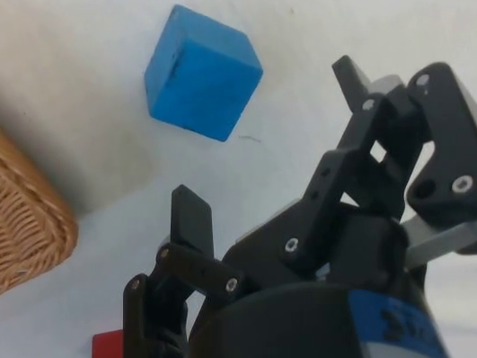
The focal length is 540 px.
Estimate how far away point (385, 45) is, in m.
0.351
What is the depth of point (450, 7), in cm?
34.0
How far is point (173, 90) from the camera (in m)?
0.295
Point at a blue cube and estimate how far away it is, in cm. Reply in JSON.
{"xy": [204, 72], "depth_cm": 29.1}
